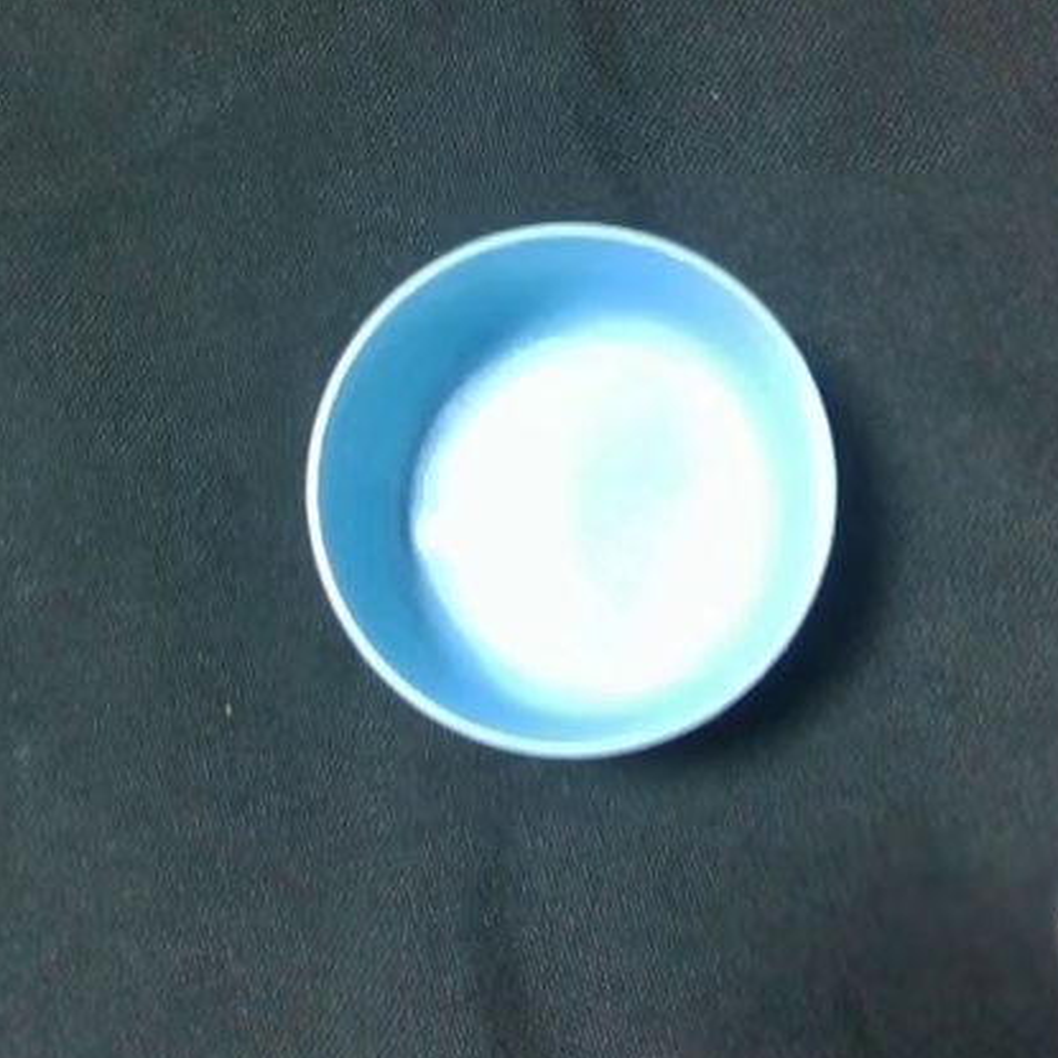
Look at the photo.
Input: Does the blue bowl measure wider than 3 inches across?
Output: Yes
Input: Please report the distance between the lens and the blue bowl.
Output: 15.1 inches
